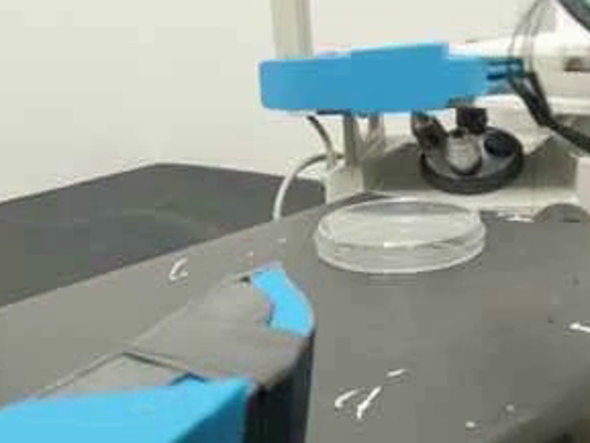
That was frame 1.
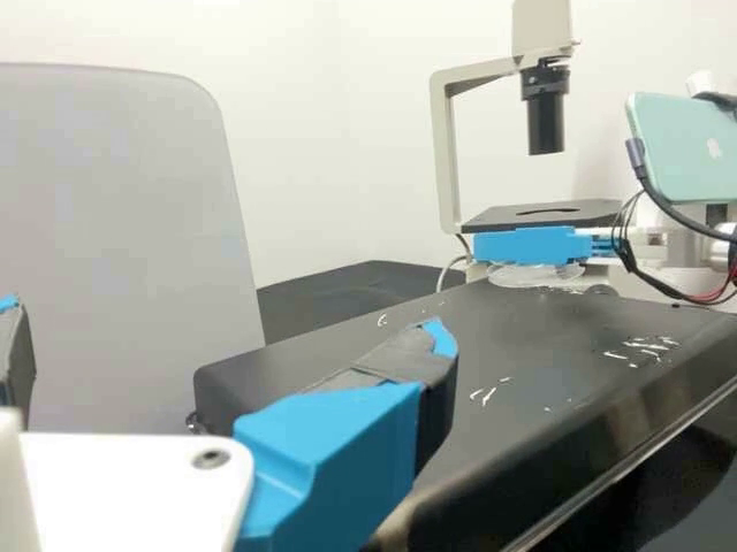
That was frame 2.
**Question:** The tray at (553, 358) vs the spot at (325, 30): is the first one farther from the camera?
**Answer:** no

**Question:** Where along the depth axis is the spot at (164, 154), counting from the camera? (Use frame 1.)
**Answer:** about 1.39 meters

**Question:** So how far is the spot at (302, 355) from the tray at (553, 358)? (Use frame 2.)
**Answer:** about 0.19 meters

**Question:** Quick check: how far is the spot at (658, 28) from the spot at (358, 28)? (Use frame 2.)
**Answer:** about 0.71 meters

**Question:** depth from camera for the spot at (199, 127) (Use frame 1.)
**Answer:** about 1.34 meters

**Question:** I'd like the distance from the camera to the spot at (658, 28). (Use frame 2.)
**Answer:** about 0.82 meters

